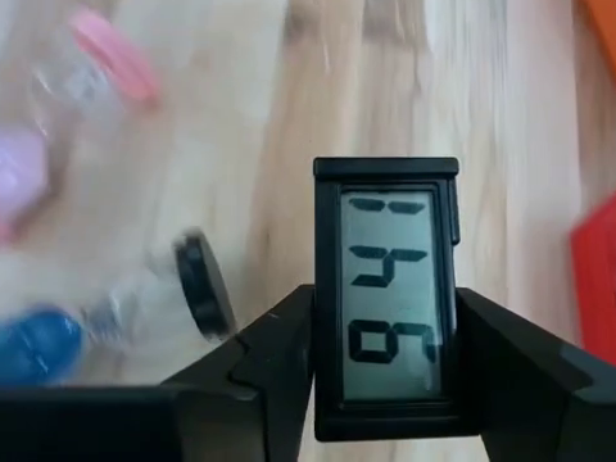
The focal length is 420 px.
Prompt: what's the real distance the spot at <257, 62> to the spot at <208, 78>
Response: Around 2.7 centimetres.

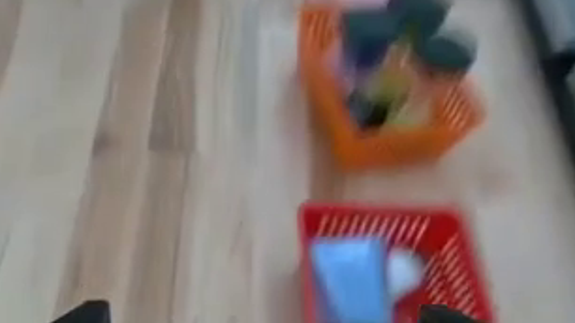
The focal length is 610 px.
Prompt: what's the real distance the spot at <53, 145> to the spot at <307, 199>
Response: Around 20.5 centimetres.

